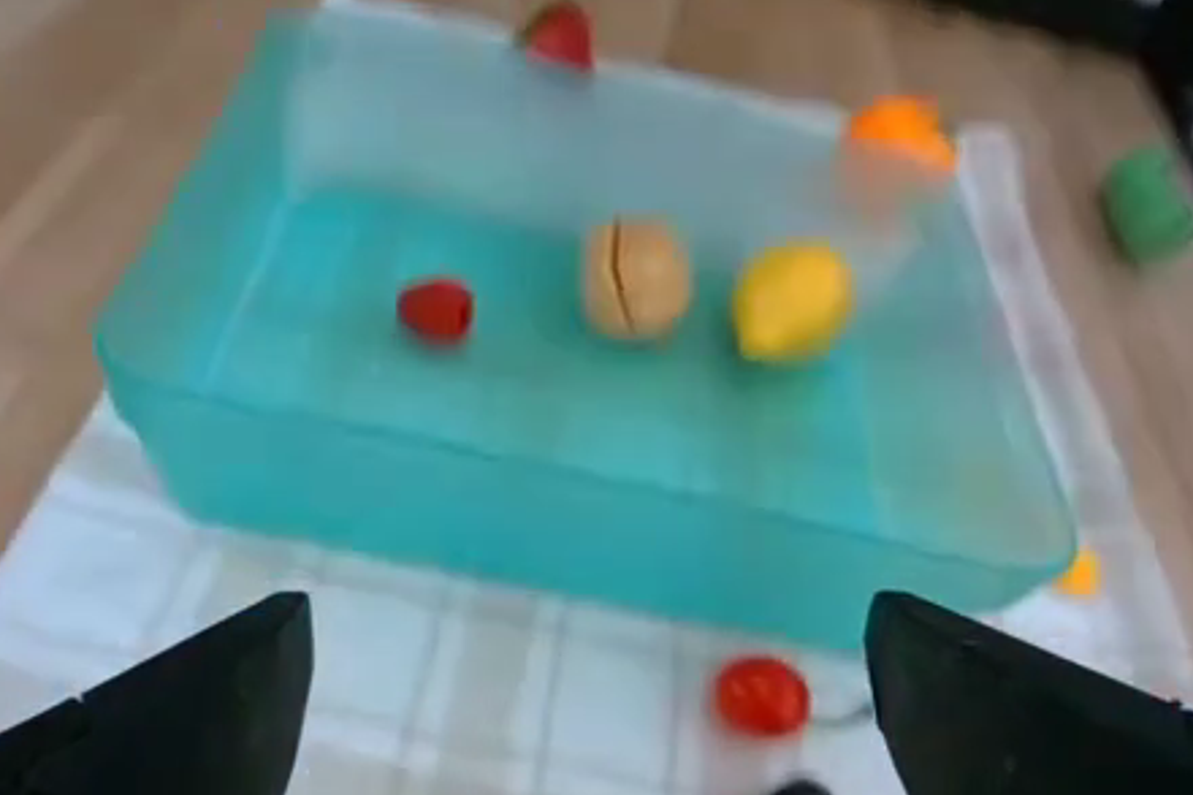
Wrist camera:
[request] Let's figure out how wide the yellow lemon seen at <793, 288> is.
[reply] 41 millimeters
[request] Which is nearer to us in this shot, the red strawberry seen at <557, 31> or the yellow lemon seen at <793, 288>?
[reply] the yellow lemon
